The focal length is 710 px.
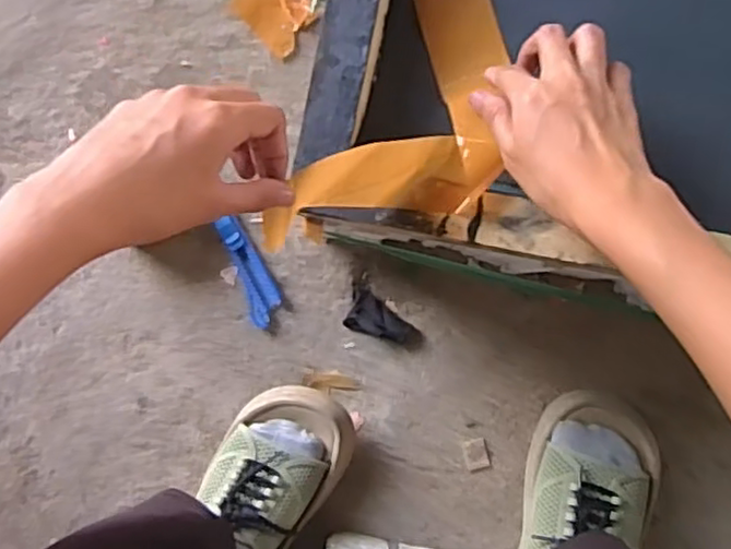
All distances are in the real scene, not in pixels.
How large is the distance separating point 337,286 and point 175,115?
327 mm

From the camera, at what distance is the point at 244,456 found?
0.578m

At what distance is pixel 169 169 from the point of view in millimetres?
324

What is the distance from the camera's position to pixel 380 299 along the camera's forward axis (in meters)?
0.647

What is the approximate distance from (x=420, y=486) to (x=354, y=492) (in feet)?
0.193

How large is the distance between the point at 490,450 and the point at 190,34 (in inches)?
18.07

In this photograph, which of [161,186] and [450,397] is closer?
[161,186]

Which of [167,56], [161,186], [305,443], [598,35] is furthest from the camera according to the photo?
[167,56]

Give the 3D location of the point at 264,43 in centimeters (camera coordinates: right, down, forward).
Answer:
(-9.2, -20.6, 65.8)

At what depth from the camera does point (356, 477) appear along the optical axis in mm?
623

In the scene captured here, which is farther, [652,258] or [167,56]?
[167,56]

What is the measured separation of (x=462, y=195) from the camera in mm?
461

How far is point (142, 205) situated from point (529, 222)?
0.804 ft

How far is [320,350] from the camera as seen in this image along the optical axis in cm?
64.0

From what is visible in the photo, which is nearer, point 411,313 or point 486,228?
point 486,228

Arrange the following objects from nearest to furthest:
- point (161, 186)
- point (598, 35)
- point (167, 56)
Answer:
point (161, 186), point (598, 35), point (167, 56)

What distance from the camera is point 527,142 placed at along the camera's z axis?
0.404 meters

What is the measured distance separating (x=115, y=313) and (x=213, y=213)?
35.4 cm

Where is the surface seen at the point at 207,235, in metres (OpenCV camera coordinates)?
(-0.144, -0.034, 0.643)

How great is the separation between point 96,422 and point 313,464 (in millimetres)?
225

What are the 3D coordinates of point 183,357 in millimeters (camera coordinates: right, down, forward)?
(-170, 78, 647)

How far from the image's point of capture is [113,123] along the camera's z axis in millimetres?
338

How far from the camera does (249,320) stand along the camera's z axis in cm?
64.1
